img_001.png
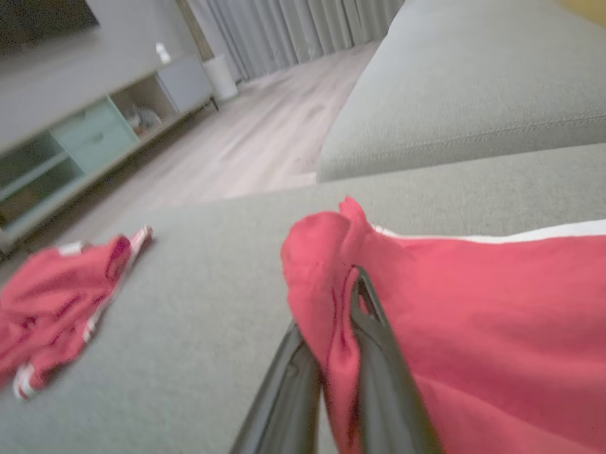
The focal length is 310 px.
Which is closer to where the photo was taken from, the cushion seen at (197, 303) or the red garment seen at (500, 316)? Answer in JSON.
{"value": "red garment"}
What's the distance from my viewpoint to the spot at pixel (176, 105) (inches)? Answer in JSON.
{"value_in": 103}
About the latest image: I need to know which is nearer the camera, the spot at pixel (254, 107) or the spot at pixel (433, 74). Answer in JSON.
{"value": "spot at pixel (433, 74)"}
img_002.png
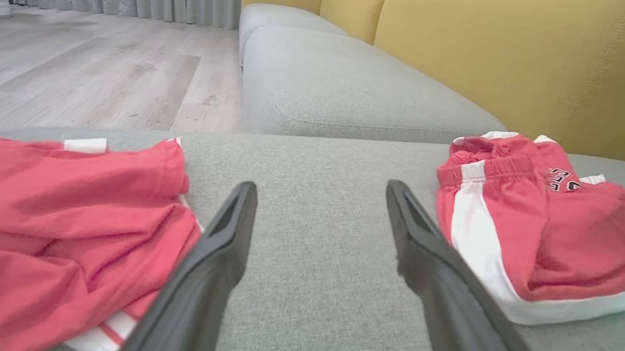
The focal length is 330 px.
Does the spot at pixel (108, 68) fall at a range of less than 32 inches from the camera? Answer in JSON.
{"value": false}
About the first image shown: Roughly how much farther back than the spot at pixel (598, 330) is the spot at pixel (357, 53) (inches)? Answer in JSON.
{"value_in": 110}
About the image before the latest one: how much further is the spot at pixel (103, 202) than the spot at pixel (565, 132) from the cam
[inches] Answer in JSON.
{"value_in": 68}
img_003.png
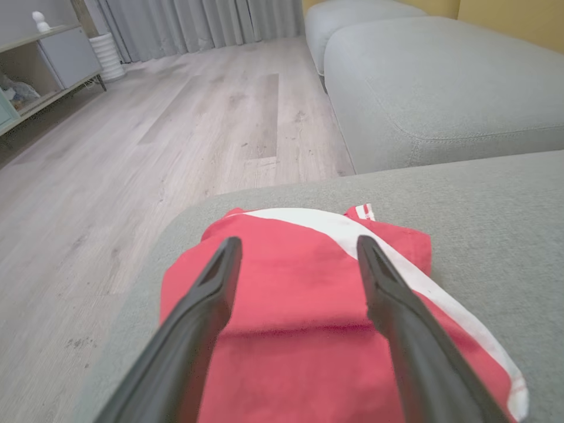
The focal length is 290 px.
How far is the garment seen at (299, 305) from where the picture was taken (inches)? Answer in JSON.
{"value_in": 5}
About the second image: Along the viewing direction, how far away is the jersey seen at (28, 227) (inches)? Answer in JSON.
{"value_in": 7}
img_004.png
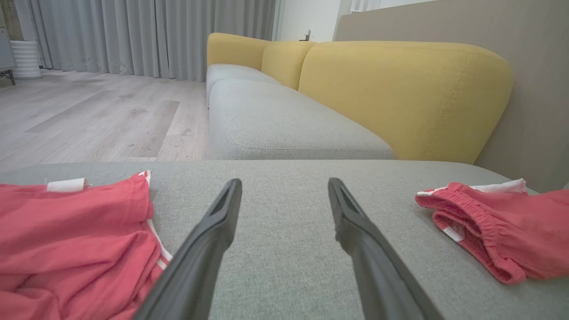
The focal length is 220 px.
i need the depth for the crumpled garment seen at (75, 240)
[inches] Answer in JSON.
{"value_in": 6}
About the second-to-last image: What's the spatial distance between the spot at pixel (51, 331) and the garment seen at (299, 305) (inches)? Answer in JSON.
{"value_in": 36}
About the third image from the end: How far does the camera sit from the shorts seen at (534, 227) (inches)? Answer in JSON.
{"value_in": 9}
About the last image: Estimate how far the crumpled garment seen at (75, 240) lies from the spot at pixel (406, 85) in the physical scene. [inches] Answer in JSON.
{"value_in": 35}
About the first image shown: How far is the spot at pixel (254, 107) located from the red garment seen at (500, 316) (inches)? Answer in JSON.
{"value_in": 109}
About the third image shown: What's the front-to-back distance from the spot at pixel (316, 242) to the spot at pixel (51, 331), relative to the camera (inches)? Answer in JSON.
{"value_in": 22}
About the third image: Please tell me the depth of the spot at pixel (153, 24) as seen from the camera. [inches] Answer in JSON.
{"value_in": 123}
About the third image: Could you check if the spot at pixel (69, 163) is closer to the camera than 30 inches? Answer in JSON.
{"value": false}
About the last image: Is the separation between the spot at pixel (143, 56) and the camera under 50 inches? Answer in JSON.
{"value": false}
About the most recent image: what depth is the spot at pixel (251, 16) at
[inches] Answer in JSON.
{"value_in": 122}
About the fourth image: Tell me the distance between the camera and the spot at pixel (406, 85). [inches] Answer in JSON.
{"value_in": 29}
